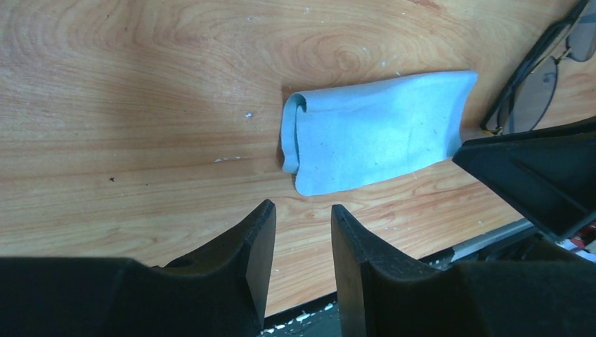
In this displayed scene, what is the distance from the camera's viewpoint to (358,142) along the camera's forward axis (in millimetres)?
183

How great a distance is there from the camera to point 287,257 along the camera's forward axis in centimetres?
19.3

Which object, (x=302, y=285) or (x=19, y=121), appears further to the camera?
(x=302, y=285)

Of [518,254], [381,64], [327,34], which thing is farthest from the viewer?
[518,254]

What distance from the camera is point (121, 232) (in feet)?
0.45

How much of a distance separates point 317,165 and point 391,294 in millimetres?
131

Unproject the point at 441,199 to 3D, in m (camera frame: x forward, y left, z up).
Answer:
(0.257, -0.117, -0.023)

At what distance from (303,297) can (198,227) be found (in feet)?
0.34

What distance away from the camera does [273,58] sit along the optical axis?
0.14 meters

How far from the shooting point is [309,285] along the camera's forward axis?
0.704 ft

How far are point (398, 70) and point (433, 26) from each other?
0.04m

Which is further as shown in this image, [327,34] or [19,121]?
[327,34]

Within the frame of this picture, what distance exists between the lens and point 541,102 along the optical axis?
0.24 m

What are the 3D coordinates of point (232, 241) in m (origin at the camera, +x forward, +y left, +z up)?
(0.094, 0.022, -0.022)

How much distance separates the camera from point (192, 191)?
0.14m

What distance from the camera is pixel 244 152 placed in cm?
15.1

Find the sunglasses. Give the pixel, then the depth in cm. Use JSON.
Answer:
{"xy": [538, 88], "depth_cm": 23.5}

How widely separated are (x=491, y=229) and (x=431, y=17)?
255 millimetres
